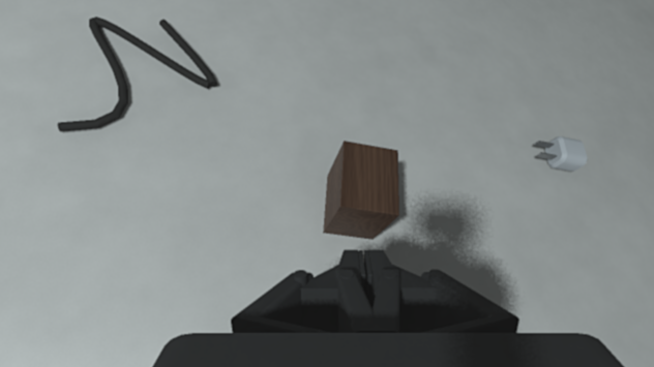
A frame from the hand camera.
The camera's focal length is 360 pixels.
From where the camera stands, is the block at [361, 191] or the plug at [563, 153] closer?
The nearer one is the block.
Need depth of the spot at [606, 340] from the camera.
28 cm or so.
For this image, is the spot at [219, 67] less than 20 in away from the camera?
Yes
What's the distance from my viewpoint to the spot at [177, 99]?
29 cm.
